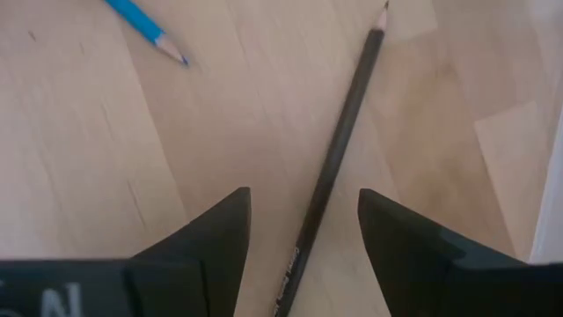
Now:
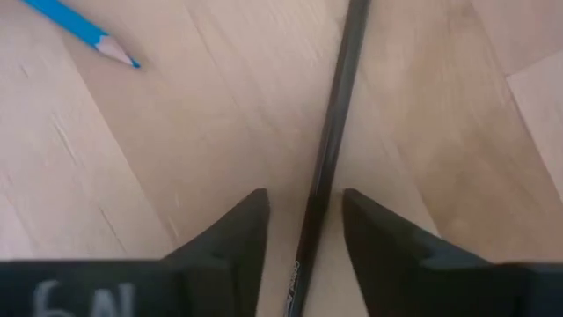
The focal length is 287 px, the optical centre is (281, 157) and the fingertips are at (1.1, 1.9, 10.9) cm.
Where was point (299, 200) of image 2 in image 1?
[303, 196]
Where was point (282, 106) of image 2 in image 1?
[301, 117]
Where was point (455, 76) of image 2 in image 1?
[436, 114]
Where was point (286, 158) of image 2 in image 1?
[298, 158]
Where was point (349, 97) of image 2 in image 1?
[356, 117]
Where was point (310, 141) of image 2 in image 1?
[321, 148]
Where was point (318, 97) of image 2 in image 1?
[330, 113]
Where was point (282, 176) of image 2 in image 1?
[294, 173]
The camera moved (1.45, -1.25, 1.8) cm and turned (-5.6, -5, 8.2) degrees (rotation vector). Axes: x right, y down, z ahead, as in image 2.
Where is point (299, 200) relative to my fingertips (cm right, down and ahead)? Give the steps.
In image 1: (303, 196)
Lens distortion: small
Corrected for the turn = (303, 196) rotated by (5.6, 5, -8.2) degrees = (331, 163)
Shift in y = 163 - 200 = -37 px
Pixels from centre = 163 - 157 = 6 px
Depth = (focal length * move down - pixels from centre * move ahead) / shift = (287 * (-1.25) - 6 * 1.8) / (-37) = (-358.75 - 10.8) / (-37) = -369.55 / (-37) = 10.0 cm
Right of the camera = (x - centre x) * depth / focal length = (299 - 281) * 10.0 / 287 = 0.6 cm
Down from the camera = (y - centre y) * depth / focal length = (200 - 157) * 10.0 / 287 = 1.5 cm
Offset = (right, down, depth) - fingertips = (0.6, 1.5, 10.0) - (1.1, 1.9, 10.9) = (-0.5, -0.4, -0.9) cm
Would the fingertips close on that exact spot? yes
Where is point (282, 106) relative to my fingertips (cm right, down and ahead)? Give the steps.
In image 1: (301, 117)
Lens distortion: small
Corrected for the turn = (301, 117) rotated by (5.6, 5, -8.2) degrees = (319, 83)
Shift in x = 319 - 282 = 37 px
Pixels from centre = 319 - 281 = 38 px
Depth = (focal length * move right - pixels from centre * move ahead) / shift = (287 * 1.45 - 38 * 1.8) / 37 = (416.15 - 68.4) / 37 = 347.75 / 37 = 9.4 cm
Right of the camera = (x - centre x) * depth / focal length = (282 - 281) * 9.4 / 287 = 0.0 cm
Down from the camera = (y - centre y) * depth / focal length = (106 - 157) * 9.4 / 287 = -1.7 cm
Offset = (right, down, depth) - fingertips = (0.0, -1.7, 9.4) - (1.1, 1.9, 10.9) = (-1.1, -3.6, -1.5) cm
Would the fingertips close on that exact spot? no
